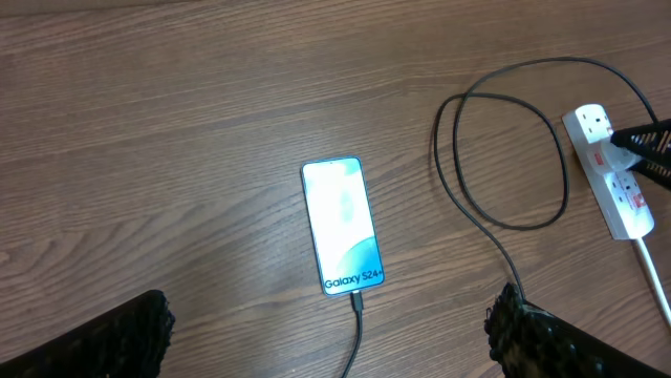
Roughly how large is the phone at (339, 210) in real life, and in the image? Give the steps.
Physical size ~ 15.6 cm
Edge pixels: (329, 160), (355, 289)
Size in pixels = sqrt((355 - 329)**2 + (289 - 160)**2) = 132 px
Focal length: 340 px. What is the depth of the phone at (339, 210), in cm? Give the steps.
Distance = focal length * physical size / size in pixels = 340 * 15.6 / 132 = 40.2 cm
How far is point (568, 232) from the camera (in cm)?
49.0
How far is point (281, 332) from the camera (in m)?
0.375
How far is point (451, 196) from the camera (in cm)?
44.8
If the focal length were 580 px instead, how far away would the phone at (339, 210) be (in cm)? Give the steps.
Distance = focal length * physical size / size in pixels = 580 * 15.6 / 132 = 68.5 cm
